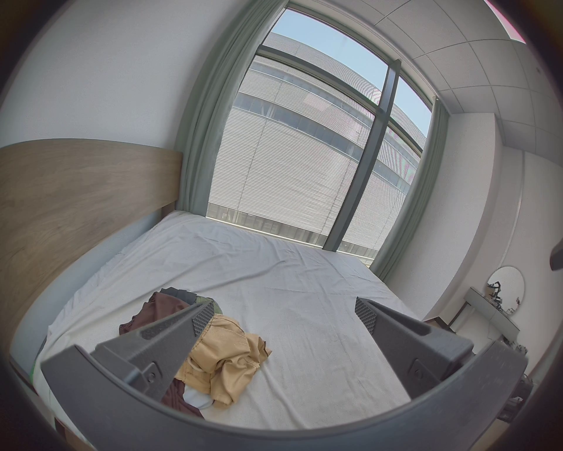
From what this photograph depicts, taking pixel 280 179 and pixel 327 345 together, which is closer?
pixel 327 345

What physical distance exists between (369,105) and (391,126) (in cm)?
37.4

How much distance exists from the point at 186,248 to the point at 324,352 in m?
0.836

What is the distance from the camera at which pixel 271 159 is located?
1.300m

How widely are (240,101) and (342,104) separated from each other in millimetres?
1004

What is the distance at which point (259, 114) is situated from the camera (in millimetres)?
1153

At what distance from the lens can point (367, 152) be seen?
1391mm

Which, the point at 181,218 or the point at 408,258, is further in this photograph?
the point at 408,258

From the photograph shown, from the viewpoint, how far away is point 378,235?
172.4 cm

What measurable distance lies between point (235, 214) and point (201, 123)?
82.0cm

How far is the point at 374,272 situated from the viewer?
5.700 ft

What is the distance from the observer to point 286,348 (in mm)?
457

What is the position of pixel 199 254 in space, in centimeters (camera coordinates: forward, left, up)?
(76.3, 44.7, -15.9)

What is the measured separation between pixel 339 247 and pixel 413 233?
1126 mm

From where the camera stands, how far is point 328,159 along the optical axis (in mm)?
1402

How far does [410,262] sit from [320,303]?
5.641ft

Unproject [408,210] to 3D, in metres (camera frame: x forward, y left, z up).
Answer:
(1.523, -1.559, 0.184)

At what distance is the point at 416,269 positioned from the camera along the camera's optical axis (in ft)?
4.873

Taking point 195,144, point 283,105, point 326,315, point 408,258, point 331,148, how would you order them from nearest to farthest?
point 326,315 < point 195,144 < point 283,105 < point 331,148 < point 408,258

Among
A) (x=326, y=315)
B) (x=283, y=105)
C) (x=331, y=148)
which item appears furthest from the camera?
(x=331, y=148)

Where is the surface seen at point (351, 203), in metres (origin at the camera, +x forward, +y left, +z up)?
(1.493, -0.732, 0.227)

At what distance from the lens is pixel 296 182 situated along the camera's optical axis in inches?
55.73

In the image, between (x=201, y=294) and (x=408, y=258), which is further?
(x=408, y=258)
